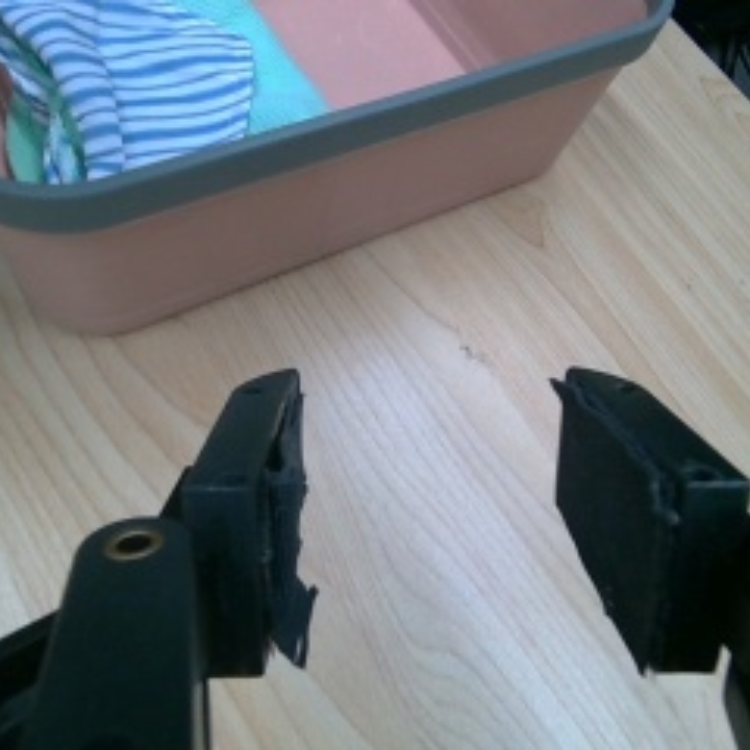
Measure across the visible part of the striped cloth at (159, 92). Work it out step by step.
Actual span ≈ 9.0 cm
Edge pixels: (14, 92), (251, 92)
Span in pixels = 251 − 14 = 237 px
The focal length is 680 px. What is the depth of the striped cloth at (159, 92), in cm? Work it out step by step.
Depth = focal length × actual span / span in pixels = 680 × 9.0 / 237 = 25.8 cm
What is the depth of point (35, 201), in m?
0.168
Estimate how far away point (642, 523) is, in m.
0.077
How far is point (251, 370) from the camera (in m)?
0.255
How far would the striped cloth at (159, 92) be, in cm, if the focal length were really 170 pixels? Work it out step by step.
Depth = focal length × actual span / span in pixels = 170 × 9.0 / 237 = 6.5 cm
